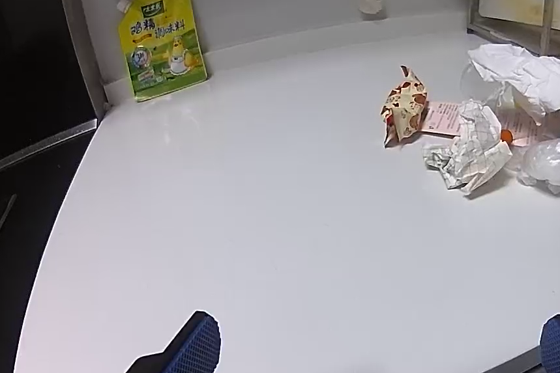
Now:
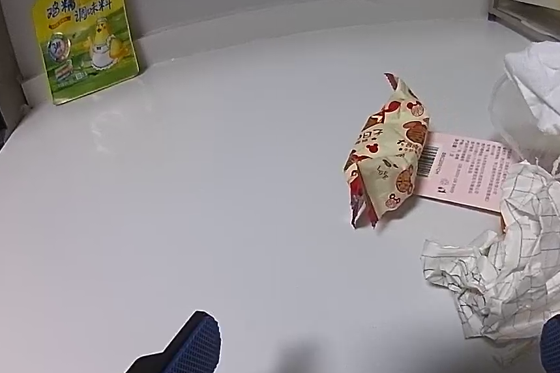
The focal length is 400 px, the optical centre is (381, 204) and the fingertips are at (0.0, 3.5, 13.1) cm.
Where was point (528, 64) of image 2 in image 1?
[478, 52]
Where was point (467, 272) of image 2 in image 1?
[445, 151]
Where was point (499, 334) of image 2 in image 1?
[463, 180]
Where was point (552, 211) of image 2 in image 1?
[483, 117]
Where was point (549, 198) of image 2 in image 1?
[481, 111]
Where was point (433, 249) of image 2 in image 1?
[428, 145]
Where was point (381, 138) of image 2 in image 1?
[400, 100]
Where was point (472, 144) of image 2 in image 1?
[450, 106]
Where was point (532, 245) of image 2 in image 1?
[473, 132]
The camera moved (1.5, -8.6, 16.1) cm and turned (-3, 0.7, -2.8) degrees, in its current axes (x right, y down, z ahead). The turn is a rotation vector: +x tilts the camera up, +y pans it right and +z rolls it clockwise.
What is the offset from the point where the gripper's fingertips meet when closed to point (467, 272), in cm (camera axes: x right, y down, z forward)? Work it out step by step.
In image 1: (445, 151)
Lens distortion: small
Without the rotation = (445, 151) rotated by (3, -0.7, 2.8) degrees = (444, 133)
Parallax in y = 133 - 272 = -139 px
Pixels from centre = 133 - 204 = -71 px
Depth = (focal length · move down - pixels from centre · move ahead) / parallax = (400 · (-8.6) - (-71) · 16.1) / (-139) = (-3440 - (-1143.1)) / (-139) = -2296.9 / (-139) = 16.5 cm
Right of the camera = (x - centre x) · depth / focal length = (467 - 381) · 16.5 / 400 = 3.5 cm
Down from the camera = (y - centre y) · depth / focal length = (272 - 204) · 16.5 / 400 = 2.8 cm
From the fingertips = (right, down, depth) - fingertips = (3.5, 2.8, 16.5) - (0.0, 3.5, 13.1) = (3.5, -0.7, 3.4) cm
Is that point where the fingertips would close? no
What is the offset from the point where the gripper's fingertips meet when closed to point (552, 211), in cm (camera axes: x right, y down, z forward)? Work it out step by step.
In image 1: (483, 117)
Lens distortion: noticeable, but triangulation still works here
Without the rotation = (483, 117) rotated by (3, -0.7, 2.8) degrees = (484, 100)
Parallax in y = 100 - 211 = -111 px
Pixels from centre = 100 - 204 = -104 px
Depth = (focal length · move down - pixels from centre · move ahead) / parallax = (400 · (-8.6) - (-104) · 16.1) / (-111) = (-3440 - (-1674.4)) / (-111) = -1765.6 / (-111) = 15.9 cm
Right of the camera ≈ 7.3 cm
Down from the camera ≈ 0.3 cm
From the fingertips = (right, down, depth) - fingertips = (7.3, 0.3, 15.9) - (0.0, 3.5, 13.1) = (7.3, -3.2, 2.8) cm
Is that point where the fingertips would close? no
